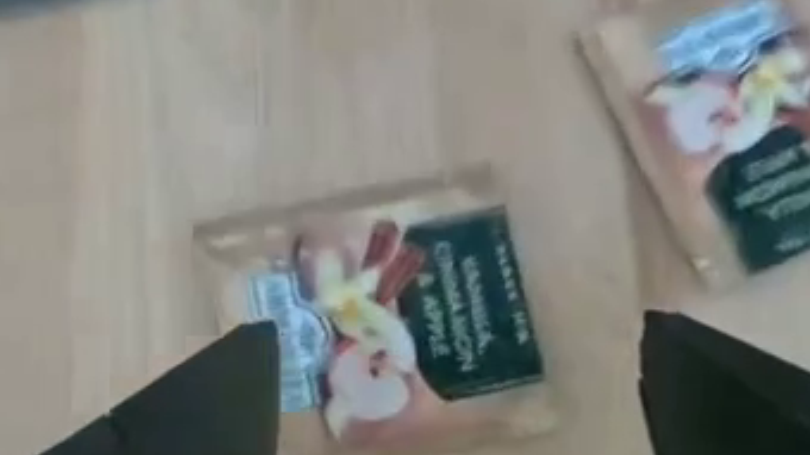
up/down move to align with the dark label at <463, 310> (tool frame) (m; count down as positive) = 0.036
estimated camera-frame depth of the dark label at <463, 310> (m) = 0.193
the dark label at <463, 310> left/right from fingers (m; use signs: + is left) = -0.010
